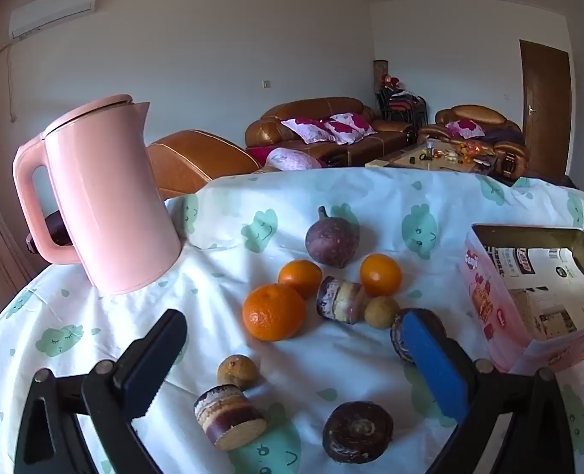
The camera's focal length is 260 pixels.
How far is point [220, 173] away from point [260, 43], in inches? About 86.0 inches apart.
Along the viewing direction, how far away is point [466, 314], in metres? 0.177 metres or so.
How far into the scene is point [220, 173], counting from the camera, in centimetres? Somewhere near 106.6 centimetres.
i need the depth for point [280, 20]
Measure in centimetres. Point [280, 20] sits about 228.7 centimetres away.
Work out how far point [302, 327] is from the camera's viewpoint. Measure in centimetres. It's 19.7 centimetres away.
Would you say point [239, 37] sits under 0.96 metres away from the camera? no
